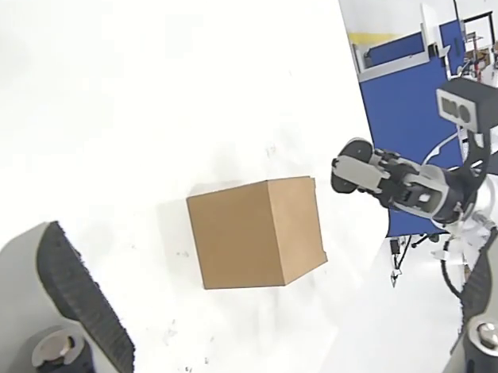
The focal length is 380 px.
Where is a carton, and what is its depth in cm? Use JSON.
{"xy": [256, 230], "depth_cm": 29.5}
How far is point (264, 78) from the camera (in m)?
0.451
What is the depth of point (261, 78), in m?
0.445
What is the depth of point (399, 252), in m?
3.600
